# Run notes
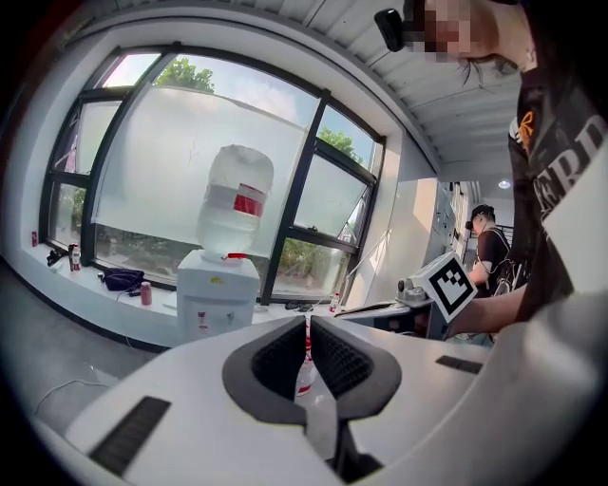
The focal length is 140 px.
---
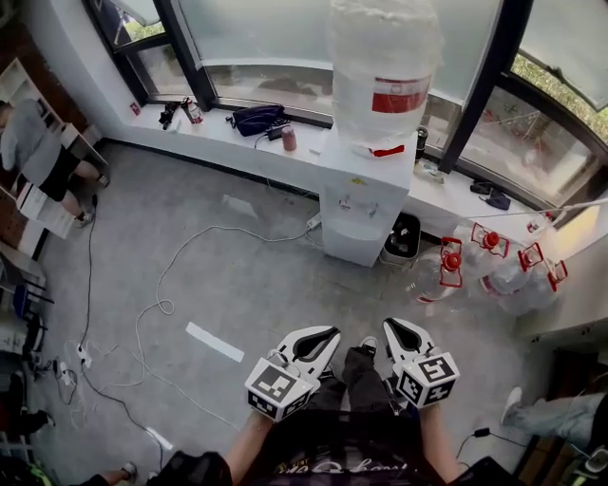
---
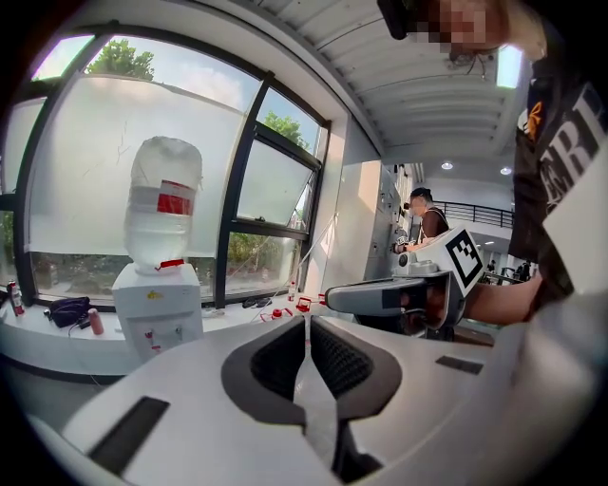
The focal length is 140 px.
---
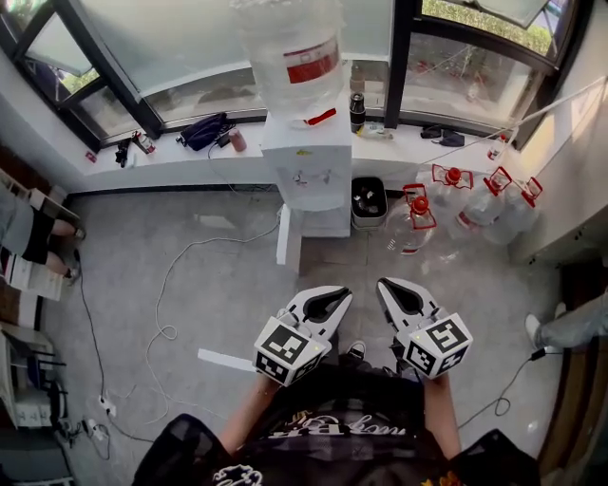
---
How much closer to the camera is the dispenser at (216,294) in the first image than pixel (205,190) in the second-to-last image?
41.5 centimeters
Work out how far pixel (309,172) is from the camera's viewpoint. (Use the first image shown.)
123.3 centimeters
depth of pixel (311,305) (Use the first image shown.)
140.1 centimeters
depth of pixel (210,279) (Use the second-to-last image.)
102.2 centimeters
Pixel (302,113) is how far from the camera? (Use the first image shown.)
108.8 centimeters
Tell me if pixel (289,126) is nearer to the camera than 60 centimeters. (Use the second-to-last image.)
no
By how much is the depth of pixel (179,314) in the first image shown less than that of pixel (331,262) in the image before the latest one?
105.5 centimeters
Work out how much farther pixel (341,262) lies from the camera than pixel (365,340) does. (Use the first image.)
161.9 centimeters
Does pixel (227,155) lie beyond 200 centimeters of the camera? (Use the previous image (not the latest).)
no
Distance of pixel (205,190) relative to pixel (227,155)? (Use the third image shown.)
32.7 centimeters
